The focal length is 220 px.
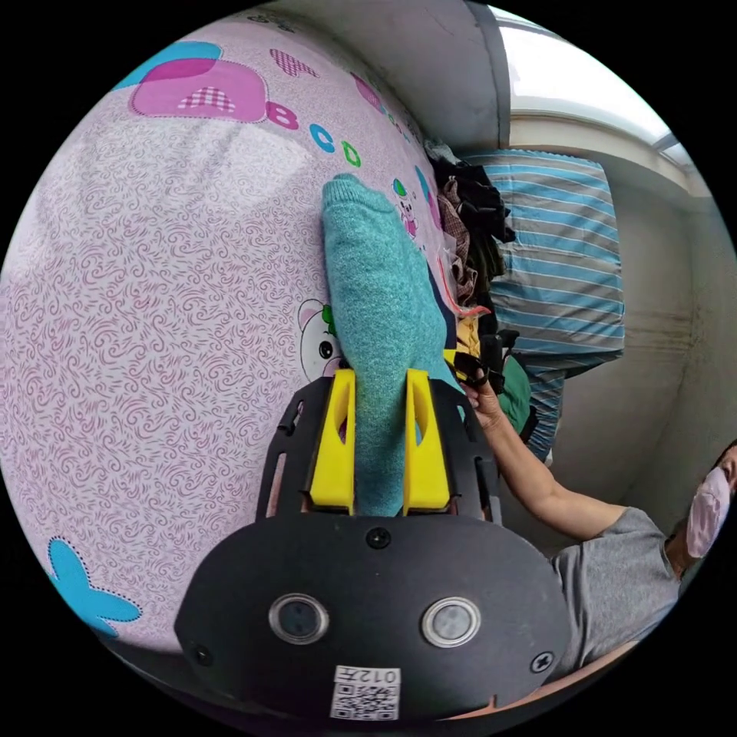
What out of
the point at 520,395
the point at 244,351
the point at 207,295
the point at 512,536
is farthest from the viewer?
the point at 520,395

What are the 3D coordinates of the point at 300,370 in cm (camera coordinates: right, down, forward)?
(-5.6, -0.3, 17.0)

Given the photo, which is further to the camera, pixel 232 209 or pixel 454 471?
pixel 232 209

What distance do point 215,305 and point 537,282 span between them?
1.417 m

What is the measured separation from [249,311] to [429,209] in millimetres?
706

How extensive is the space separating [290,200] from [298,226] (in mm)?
27

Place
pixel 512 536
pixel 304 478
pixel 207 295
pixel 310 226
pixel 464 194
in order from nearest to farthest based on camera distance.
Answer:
pixel 512 536 < pixel 304 478 < pixel 207 295 < pixel 310 226 < pixel 464 194

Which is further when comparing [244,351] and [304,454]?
[244,351]

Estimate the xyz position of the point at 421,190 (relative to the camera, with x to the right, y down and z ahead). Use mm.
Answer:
(155, -546, 495)

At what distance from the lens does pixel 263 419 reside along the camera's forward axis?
14.1 cm

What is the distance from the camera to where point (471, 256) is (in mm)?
753

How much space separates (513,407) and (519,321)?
20.24 inches

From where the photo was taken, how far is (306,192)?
0.526 ft

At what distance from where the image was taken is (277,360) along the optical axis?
15.1 centimetres

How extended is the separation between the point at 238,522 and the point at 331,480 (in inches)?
4.59

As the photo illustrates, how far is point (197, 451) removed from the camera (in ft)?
0.327

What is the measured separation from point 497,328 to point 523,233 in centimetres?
58.6

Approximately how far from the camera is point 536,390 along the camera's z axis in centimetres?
128.8

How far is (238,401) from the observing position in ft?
0.411

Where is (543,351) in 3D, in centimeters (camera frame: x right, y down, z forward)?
(108.7, -13.9, 108.6)

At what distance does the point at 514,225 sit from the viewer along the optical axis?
2.867ft

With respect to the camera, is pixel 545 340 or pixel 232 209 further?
pixel 545 340

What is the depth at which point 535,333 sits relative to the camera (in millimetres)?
1067
